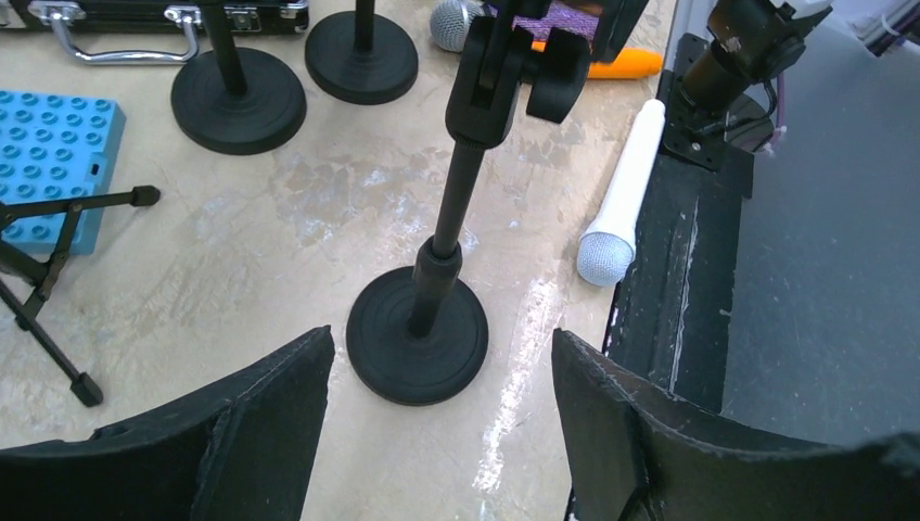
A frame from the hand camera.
how far do I still have to push forward to be even with the white microphone at <608, 238>
Measure in centimetres. Roughly is fine. Format: JSON
Answer:
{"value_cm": 20}
Which way is the white microphone at <608, 238> from the fingertips, left or right, and how far (centimetres)? Roughly is fine. Format: JSON Use signs: + is right.
Answer:
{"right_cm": 13}
Figure out the distance from the fingertips to the small tripod at <39, 274>. Measure in centimetres. Roughly is fine. Format: JSON
Answer:
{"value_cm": 31}
